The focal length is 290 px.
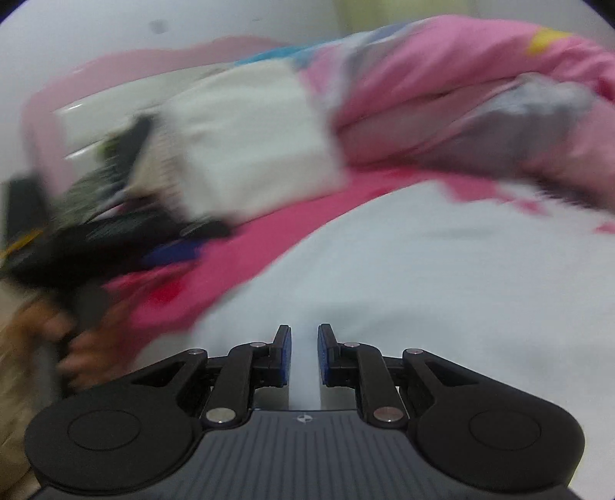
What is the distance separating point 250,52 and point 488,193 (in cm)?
140.4

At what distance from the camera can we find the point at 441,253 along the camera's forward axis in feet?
0.64

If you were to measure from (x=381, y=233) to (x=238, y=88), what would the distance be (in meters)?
0.32

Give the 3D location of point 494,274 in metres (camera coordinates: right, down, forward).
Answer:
(0.126, 0.008, 0.161)

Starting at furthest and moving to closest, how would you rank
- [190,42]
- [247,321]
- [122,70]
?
[190,42] → [122,70] → [247,321]

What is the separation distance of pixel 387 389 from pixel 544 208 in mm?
360

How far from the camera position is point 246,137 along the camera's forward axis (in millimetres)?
355

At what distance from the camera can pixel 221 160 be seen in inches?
13.33

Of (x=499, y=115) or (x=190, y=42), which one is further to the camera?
(x=190, y=42)

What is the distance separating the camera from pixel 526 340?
0.11 m

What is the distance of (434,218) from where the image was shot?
245 mm

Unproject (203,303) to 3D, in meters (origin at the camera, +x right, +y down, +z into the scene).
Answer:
(-0.079, 0.031, 0.211)

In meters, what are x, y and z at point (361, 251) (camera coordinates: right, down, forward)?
(0.042, -0.009, 0.212)

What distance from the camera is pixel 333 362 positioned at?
3.80 inches

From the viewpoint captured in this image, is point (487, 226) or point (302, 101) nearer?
point (487, 226)

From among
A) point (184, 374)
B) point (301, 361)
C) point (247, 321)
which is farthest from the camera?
point (247, 321)

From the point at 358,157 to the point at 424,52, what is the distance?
0.22 m

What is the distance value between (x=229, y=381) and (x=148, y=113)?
2.672ft

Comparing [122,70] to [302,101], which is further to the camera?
[122,70]

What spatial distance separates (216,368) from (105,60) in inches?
48.61

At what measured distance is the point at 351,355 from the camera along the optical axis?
9.9cm

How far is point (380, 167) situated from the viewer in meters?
0.46

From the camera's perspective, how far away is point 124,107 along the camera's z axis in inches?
30.29
